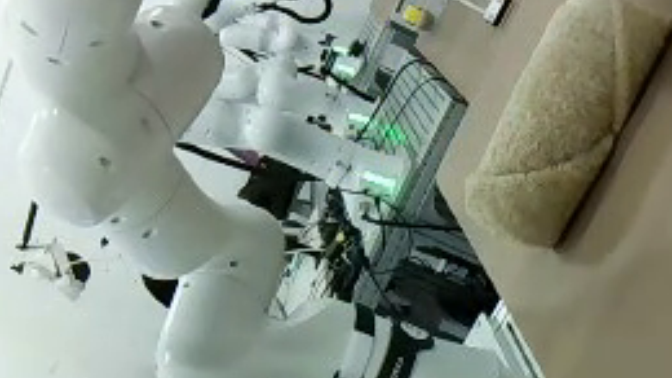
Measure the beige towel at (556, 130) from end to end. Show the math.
True size: about 20.2 cm
Opposite edges: (503, 234), (622, 4)
Size in the image = sqrt((622 - 503)^2 + (234 - 4)^2) = 259 px
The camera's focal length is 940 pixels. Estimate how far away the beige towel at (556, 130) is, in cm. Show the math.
Distance from the camera = focal length * true size / size in the image = 940 * 20.2 / 259 = 73.3 cm
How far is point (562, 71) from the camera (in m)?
0.706
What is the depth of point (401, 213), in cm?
219.4
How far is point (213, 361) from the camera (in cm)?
99.3
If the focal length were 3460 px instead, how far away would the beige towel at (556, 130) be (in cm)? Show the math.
Distance from the camera = focal length * true size / size in the image = 3460 * 20.2 / 259 = 269.9 cm
